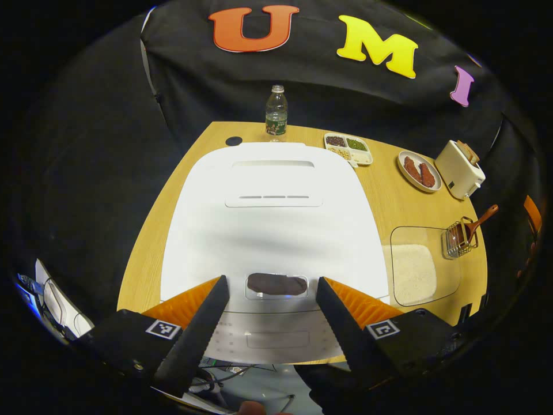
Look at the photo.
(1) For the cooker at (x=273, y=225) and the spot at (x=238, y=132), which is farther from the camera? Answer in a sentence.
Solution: When the cooker at (x=273, y=225) and the spot at (x=238, y=132) are compared by camera distance, the farther is the spot at (x=238, y=132).
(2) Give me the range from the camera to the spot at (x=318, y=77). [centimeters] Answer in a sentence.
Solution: The z-distance from the camera to the spot at (x=318, y=77) is 49.4 centimeters.
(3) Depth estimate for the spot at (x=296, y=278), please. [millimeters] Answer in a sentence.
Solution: The spot at (x=296, y=278) sits 155 millimeters from the camera.
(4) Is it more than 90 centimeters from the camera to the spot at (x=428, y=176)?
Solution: No
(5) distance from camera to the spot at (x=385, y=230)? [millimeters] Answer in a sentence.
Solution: The camera is separated from the spot at (x=385, y=230) by 358 millimeters.
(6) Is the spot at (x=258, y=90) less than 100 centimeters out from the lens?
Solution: Yes
